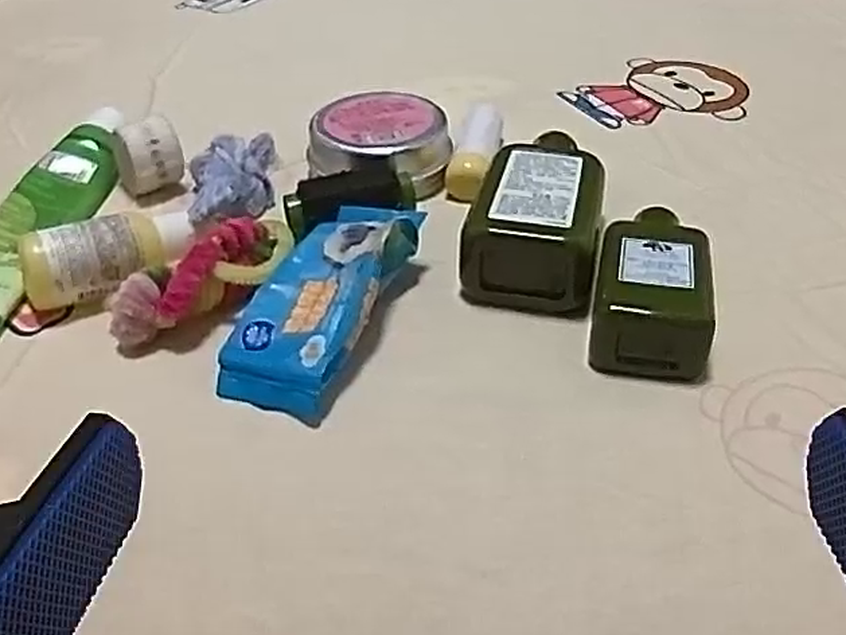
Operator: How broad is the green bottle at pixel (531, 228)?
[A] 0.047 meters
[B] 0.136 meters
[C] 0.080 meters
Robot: A
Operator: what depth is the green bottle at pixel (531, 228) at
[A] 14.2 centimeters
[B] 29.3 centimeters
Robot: B
